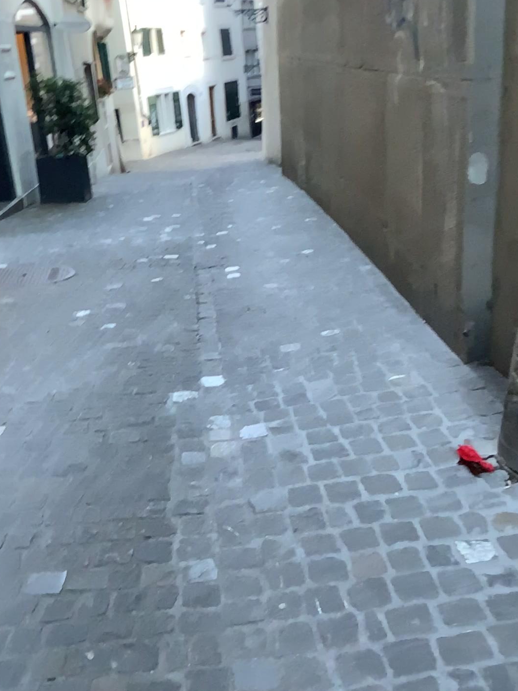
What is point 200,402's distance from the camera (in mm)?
3106

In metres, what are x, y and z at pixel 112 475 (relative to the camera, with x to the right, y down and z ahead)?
(-0.48, 0.42, 2.57)

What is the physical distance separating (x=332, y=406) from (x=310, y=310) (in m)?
1.21

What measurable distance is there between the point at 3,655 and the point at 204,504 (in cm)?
75

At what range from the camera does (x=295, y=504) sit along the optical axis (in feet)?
7.67

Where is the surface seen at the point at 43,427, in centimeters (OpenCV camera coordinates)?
(-81, 31, 293)

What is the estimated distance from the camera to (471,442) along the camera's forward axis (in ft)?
8.43

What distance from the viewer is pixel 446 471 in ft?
7.95

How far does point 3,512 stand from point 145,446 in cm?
56

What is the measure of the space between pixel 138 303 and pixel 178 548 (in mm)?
2502

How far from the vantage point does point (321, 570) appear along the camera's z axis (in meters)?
2.02

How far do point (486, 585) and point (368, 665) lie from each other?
1.27 ft

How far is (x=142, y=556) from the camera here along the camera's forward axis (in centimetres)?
213

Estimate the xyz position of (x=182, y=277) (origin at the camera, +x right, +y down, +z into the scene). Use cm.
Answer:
(-49, -43, 493)

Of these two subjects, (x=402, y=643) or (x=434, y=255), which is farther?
(x=434, y=255)

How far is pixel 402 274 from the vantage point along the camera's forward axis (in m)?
4.37

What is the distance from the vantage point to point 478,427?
2.67 m

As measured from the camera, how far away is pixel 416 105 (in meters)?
3.80

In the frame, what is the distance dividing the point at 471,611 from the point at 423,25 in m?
2.63
